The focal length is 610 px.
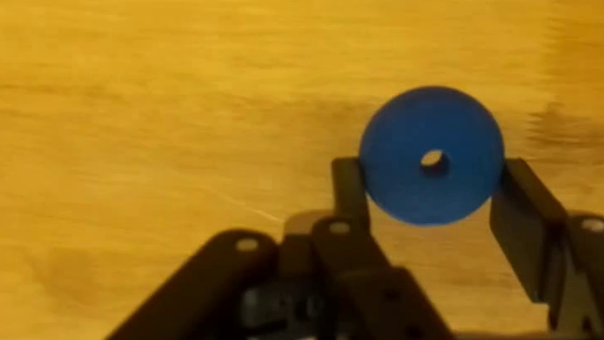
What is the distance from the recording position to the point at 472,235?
0.806 feet

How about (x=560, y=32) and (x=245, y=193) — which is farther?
(x=245, y=193)

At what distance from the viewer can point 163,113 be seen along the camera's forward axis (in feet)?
0.790

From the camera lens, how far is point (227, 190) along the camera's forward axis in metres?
0.252

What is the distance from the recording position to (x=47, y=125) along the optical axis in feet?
0.824

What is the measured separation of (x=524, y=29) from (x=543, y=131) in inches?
1.56

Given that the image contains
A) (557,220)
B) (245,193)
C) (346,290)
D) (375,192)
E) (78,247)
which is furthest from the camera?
(78,247)

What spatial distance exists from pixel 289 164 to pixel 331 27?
0.058m

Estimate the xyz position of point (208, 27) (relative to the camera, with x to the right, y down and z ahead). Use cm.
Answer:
(-3.4, -5.2, 22.3)

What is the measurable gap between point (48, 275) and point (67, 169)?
58 mm

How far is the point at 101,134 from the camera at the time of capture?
0.249m

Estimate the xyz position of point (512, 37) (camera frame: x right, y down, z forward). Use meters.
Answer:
(0.073, -0.046, 0.208)

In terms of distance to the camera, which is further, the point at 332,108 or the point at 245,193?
the point at 245,193

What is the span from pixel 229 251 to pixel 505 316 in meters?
0.181

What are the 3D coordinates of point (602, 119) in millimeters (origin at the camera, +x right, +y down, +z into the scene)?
(109, -18, 216)

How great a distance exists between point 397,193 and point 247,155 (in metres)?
0.093

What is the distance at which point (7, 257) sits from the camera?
0.934 ft

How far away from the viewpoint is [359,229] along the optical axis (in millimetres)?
126

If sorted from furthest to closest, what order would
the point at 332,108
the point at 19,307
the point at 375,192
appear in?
1. the point at 19,307
2. the point at 332,108
3. the point at 375,192

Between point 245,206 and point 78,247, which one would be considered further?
point 78,247

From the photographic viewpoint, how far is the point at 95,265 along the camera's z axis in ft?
0.916

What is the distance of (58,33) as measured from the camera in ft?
0.762

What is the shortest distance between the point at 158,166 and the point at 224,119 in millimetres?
37
